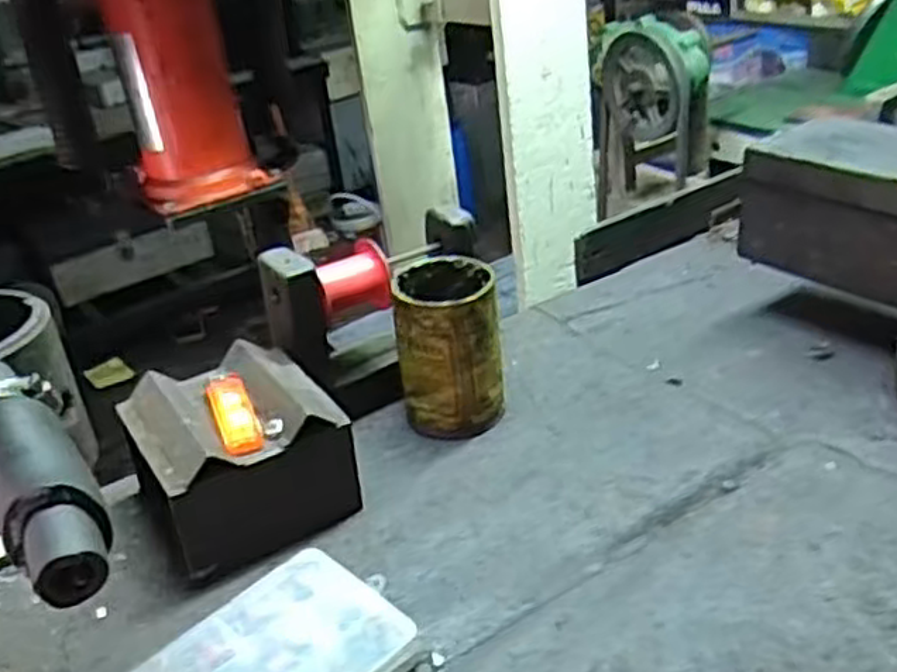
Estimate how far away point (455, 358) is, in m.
0.65
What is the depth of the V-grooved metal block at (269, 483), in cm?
61.9
